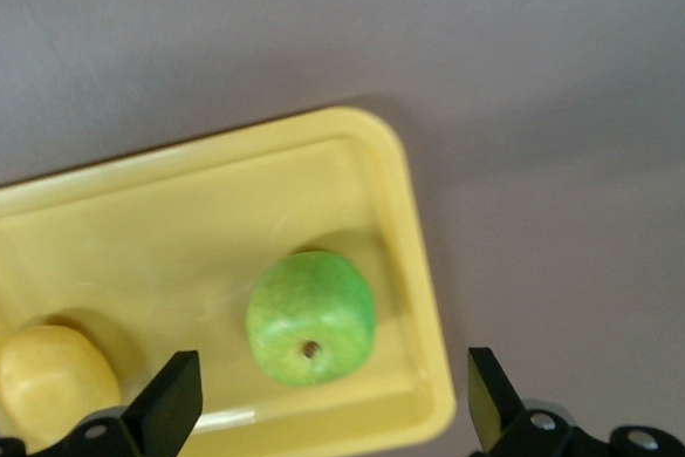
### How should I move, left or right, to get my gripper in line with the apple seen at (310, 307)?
Left.

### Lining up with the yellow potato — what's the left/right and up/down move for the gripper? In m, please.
Left by 0.193 m / down by 0.079 m.

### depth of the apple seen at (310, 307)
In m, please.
Approximately 0.258 m.

